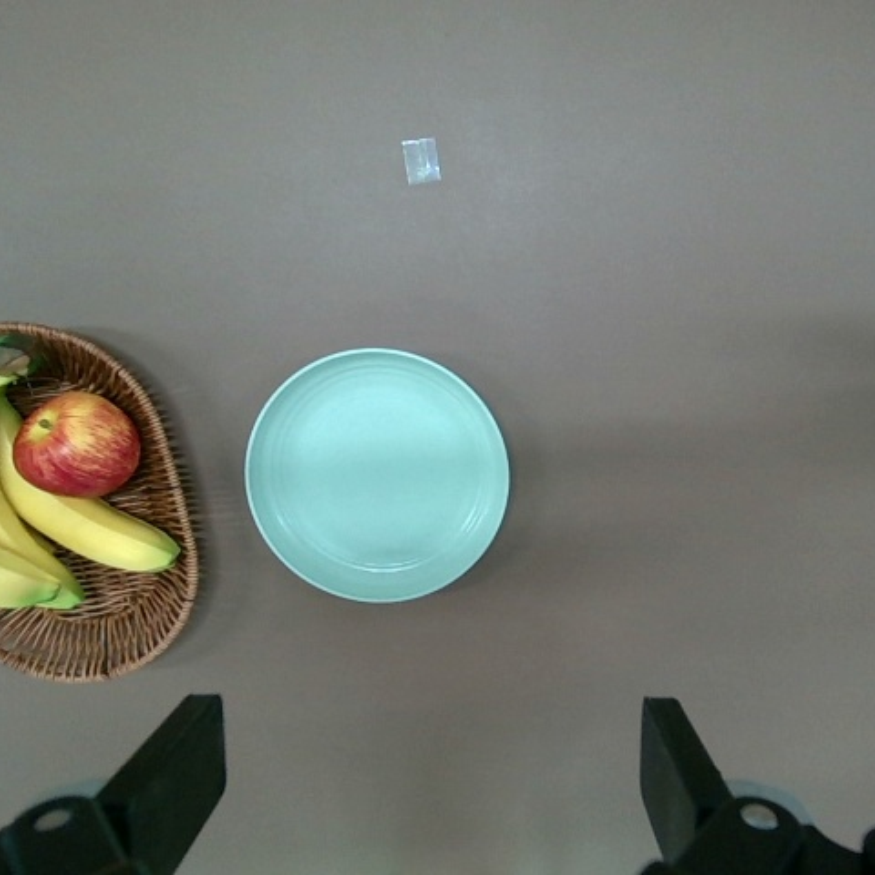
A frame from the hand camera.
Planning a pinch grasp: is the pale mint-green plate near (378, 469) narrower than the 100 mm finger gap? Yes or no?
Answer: No.
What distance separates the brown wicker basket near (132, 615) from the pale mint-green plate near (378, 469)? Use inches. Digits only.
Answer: 9.2
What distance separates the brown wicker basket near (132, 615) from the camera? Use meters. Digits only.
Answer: 0.564
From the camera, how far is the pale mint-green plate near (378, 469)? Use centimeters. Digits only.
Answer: 55.3
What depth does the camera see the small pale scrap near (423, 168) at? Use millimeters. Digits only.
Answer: 512
